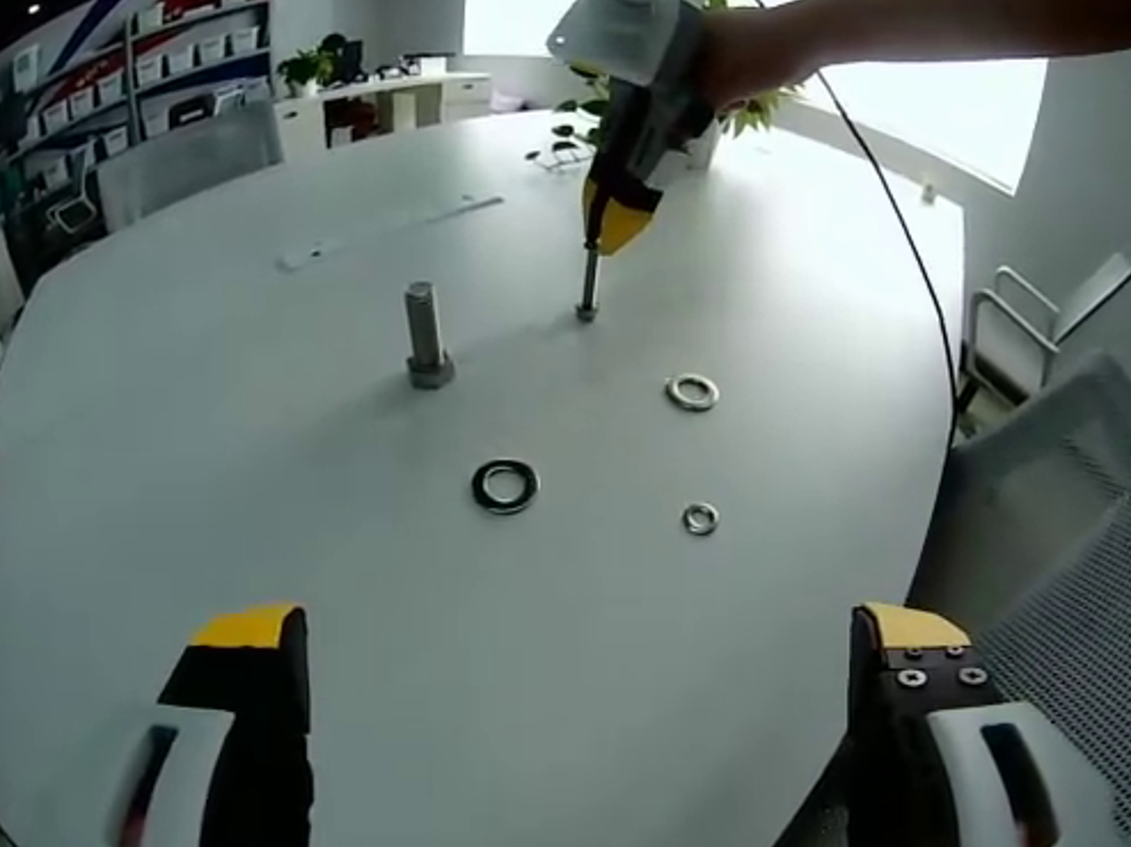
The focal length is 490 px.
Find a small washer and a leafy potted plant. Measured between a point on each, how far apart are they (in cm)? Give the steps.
Small washer: at (495, 468), depth ≈ 25.5 cm
Leafy potted plant: at (312, 67), depth ≈ 204.0 cm
Gap in the image plane ≈ 248.4 cm
Depth gap = 204.0 − 25.5 = 178.5 cm
Straight-line distance = √(gap in the image plane² + depth gap²) = √(248.4² + 178.5²) = 305.9 cm
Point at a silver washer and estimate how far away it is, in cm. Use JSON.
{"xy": [699, 518], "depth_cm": 23.9}
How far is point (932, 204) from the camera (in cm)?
107.9
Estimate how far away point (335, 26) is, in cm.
302.8
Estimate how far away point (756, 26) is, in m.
0.198
